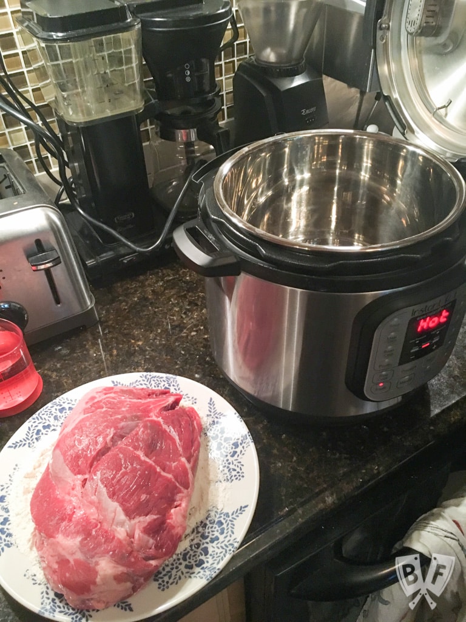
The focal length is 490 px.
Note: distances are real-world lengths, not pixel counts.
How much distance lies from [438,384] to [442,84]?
51 centimetres

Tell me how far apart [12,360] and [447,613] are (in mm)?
731

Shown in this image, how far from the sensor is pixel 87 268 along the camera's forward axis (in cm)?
85

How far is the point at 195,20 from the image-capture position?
0.73 m

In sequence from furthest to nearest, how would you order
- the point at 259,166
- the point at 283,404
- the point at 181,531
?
the point at 259,166 > the point at 283,404 > the point at 181,531

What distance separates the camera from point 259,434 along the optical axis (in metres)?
0.65

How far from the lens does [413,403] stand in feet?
2.22

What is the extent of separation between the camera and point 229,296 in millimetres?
560

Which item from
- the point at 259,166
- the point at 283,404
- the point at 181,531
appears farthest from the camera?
the point at 259,166

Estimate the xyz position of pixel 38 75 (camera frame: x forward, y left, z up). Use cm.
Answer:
(80, 32, 39)

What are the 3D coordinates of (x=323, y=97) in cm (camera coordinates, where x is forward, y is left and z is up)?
(94, -18, 41)

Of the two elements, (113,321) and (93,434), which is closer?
(93,434)

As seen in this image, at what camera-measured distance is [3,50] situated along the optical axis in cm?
83

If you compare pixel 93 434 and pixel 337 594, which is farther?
pixel 337 594

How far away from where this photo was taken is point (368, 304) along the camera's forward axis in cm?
49

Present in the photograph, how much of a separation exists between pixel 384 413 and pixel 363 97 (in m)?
0.75

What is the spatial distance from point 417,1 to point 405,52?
3.5 inches

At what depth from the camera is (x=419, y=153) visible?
0.67 metres

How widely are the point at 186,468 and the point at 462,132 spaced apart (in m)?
0.69

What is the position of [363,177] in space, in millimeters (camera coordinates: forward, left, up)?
(760, -204, 208)

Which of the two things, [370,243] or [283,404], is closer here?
[283,404]

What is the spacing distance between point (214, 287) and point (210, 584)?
323 millimetres

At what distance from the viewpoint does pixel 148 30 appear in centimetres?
74
